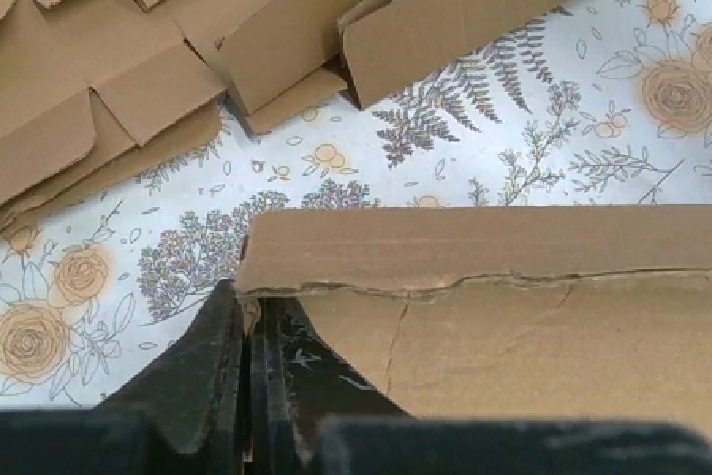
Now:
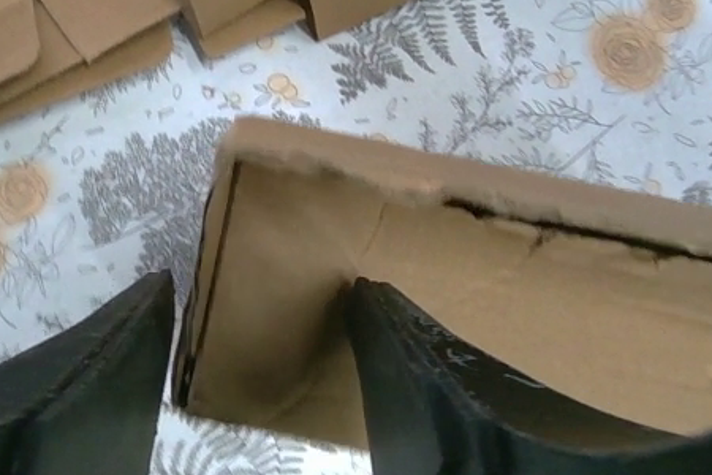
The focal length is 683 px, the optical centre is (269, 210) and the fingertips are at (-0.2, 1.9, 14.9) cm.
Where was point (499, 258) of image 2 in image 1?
[540, 301]
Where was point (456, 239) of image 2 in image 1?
[493, 294]
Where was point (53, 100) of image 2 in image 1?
[110, 184]
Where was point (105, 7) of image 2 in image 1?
[155, 93]
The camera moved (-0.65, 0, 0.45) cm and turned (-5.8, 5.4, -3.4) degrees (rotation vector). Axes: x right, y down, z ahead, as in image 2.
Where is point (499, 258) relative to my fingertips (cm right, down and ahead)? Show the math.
In image 1: (540, 301)
Lens distortion: small
Corrected for the turn = (540, 301) rotated by (5.8, -5.4, 3.4) degrees = (462, 243)
Shift in x = 462 − 499 = -37 px
Pixels from centre = 462 − 269 = 193 px
Depth = (focal length × move right − pixels from centre × move ahead) ÷ shift = (683 × (-0.65) − 193 × 0.45) ÷ (-37) = (-443.95 − 86.85) ÷ (-37) = -530.8 ÷ (-37) = 14.3 cm
Right of the camera = (x − centre x) × depth ÷ focal length = (499 − 269) × 14.3 ÷ 683 = 4.8 cm
Down from the camera = (y − centre y) × depth ÷ focal length = (258 − 210) × 14.3 ÷ 683 = 1.0 cm
Offset = (right, down, depth) − fingertips = (4.8, 1.0, 14.3) − (-0.2, 1.9, 14.9) = (5.0, -0.9, -0.6) cm
If I closed now, would that point be between the fingertips? no
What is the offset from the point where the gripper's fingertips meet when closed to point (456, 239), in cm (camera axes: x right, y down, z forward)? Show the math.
In image 1: (493, 294)
Lens distortion: small
Corrected for the turn = (493, 294) rotated by (5.8, -5.4, 3.4) degrees = (419, 234)
Shift in x = 419 − 456 = -37 px
Pixels from centre = 419 − 269 = 150 px
Depth = (focal length × move right − pixels from centre × move ahead) ÷ shift = (683 × (-0.65) − 150 × 0.45) ÷ (-37) = (-443.95 − 67.5) ÷ (-37) = -511.45 ÷ (-37) = 13.8 cm
Right of the camera = (x − centre x) × depth ÷ focal length = (456 − 269) × 13.8 ÷ 683 = 3.8 cm
Down from the camera = (y − centre y) × depth ÷ focal length = (239 − 210) × 13.8 ÷ 683 = 0.6 cm
Offset = (right, down, depth) − fingertips = (3.8, 0.6, 13.8) − (-0.2, 1.9, 14.9) = (4.0, -1.3, -1.1) cm
If I closed now, would that point be between the fingertips? maybe
